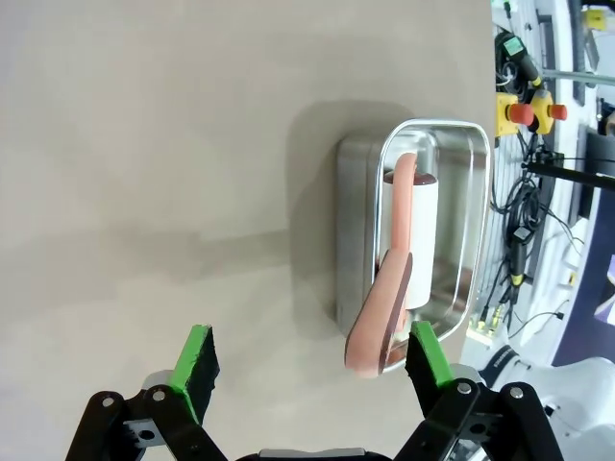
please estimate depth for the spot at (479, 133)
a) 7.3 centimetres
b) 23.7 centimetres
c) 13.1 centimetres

b

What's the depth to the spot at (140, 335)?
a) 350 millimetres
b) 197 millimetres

b

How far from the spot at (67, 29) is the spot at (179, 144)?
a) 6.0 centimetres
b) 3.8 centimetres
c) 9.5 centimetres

c

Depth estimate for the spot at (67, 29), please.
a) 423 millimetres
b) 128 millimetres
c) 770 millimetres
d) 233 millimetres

b

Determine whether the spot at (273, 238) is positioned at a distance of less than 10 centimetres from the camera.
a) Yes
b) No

b

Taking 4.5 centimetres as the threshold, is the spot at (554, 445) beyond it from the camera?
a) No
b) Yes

b

